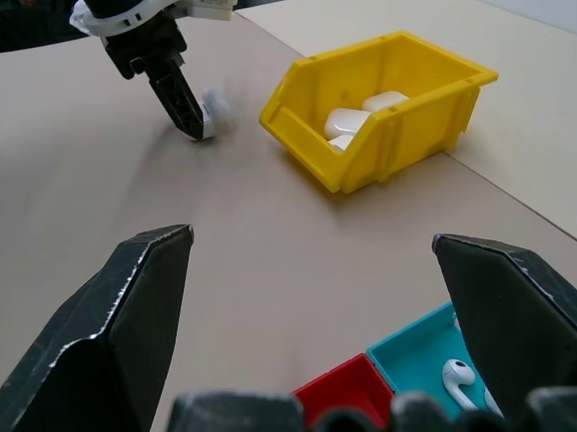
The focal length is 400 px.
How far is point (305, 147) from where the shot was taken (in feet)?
1.064

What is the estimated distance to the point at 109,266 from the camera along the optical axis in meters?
0.069

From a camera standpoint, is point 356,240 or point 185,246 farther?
point 356,240

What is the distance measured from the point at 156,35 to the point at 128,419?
1.017ft

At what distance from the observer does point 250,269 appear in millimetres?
274

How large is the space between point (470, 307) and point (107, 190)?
31.9 cm

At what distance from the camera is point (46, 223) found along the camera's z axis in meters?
0.305

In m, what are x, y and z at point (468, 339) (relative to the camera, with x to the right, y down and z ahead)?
(0.040, 0.027, 0.087)

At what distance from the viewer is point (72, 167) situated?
1.168 feet

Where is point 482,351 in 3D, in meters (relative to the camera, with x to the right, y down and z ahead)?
(0.040, 0.028, 0.081)

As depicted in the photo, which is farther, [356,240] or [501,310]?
[356,240]

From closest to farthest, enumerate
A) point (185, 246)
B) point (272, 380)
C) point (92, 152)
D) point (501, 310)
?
point (501, 310) < point (185, 246) < point (272, 380) < point (92, 152)

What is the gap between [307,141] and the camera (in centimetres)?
32.3

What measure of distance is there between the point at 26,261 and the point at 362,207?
0.829ft

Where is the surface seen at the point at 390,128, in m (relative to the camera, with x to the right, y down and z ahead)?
(0.075, -0.064, 0.289)

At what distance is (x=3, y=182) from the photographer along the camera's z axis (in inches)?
13.41

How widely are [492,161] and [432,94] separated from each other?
98 millimetres

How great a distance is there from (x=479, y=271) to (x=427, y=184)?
0.883 ft

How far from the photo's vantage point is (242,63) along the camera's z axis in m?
0.504

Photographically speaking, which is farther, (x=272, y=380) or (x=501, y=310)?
(x=272, y=380)

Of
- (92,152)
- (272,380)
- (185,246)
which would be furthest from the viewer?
(92,152)

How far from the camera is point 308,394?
0.191m

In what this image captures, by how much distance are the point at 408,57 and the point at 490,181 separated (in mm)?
145
